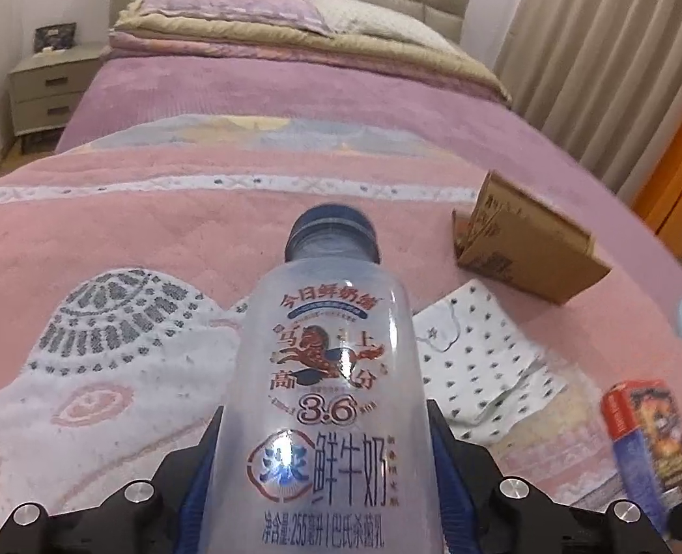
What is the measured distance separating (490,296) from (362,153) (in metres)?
0.155

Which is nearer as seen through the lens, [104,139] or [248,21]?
[104,139]

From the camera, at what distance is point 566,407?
0.579 ft

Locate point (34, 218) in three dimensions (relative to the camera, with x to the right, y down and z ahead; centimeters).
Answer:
(-16.4, -3.6, 16.9)

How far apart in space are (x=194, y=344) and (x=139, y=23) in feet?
4.485

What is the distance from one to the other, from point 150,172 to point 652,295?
1.027 m

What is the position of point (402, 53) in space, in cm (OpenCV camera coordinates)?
(24.9, -90.9, 143.3)

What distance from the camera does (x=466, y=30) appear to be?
211.5cm

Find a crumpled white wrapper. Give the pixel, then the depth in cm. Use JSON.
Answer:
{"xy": [479, 359], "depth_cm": 18.3}

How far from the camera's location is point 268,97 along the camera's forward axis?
91.4cm

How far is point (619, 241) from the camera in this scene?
0.905 metres

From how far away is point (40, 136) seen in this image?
1398 mm

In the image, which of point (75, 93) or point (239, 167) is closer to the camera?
point (239, 167)

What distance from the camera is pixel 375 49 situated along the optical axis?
1.378m

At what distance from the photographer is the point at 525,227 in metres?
0.200

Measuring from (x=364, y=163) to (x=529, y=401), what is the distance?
0.667 ft

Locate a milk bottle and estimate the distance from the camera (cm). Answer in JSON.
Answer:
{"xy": [329, 437], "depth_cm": 8.6}

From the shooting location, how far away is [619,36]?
1426mm

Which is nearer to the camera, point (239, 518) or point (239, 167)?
point (239, 518)

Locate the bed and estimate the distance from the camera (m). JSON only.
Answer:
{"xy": [4, 339], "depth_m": 0.122}

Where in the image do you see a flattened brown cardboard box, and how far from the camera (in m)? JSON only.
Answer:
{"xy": [525, 248], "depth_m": 0.210}
